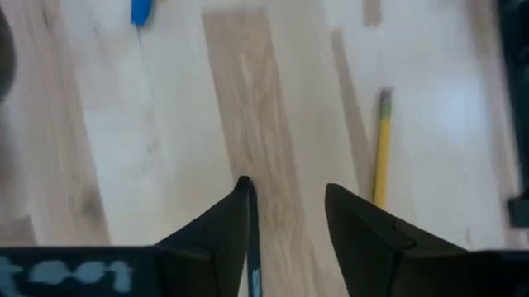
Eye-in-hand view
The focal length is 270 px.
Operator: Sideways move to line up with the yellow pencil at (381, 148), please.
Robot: Right: 7.7 cm
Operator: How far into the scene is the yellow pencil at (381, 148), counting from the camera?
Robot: 20.2 cm
